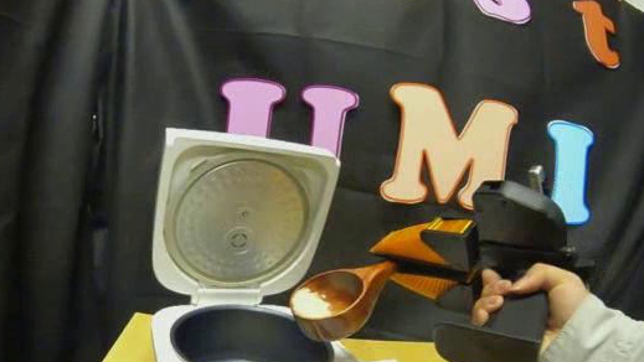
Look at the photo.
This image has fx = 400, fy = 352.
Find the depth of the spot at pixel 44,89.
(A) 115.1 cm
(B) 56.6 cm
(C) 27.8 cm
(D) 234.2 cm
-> B
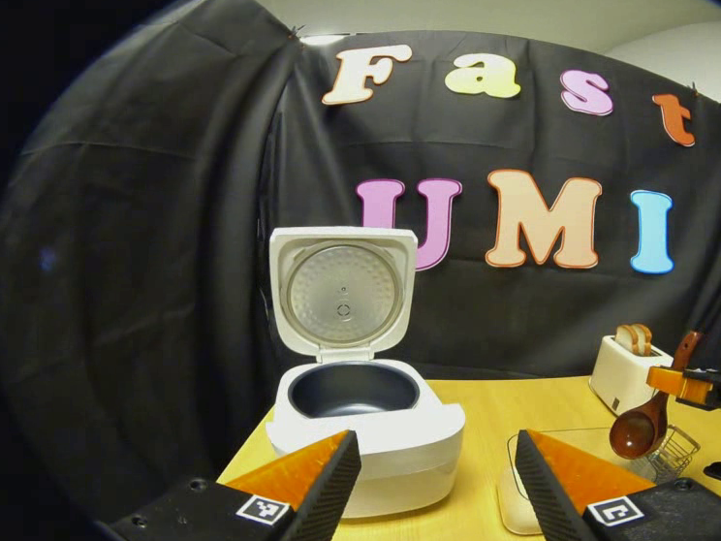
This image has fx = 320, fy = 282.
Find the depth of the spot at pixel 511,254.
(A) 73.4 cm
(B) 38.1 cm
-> A
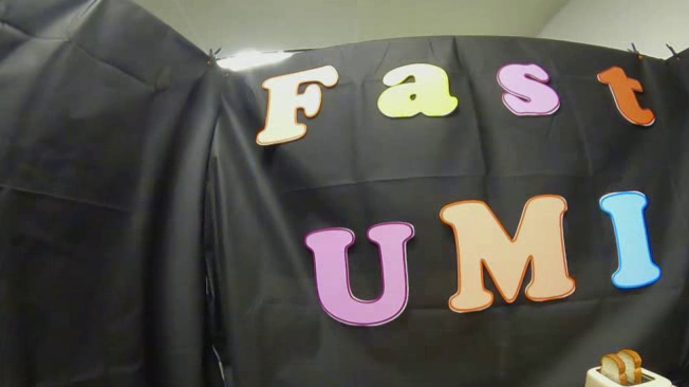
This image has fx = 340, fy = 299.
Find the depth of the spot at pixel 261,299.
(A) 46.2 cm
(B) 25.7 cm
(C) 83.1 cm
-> C
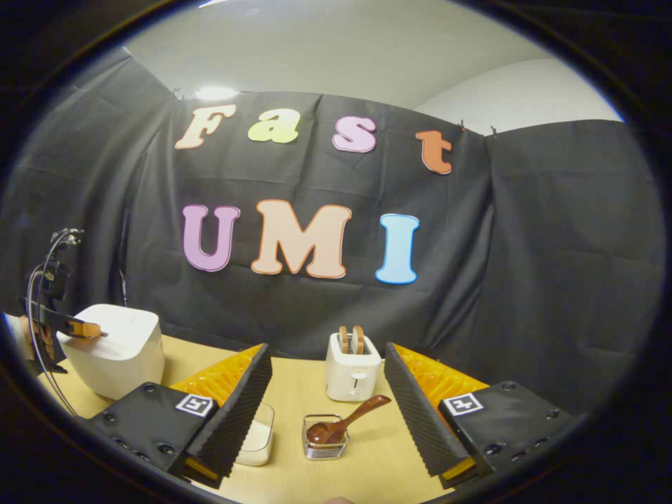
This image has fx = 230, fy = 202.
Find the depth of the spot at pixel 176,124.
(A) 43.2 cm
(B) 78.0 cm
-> B
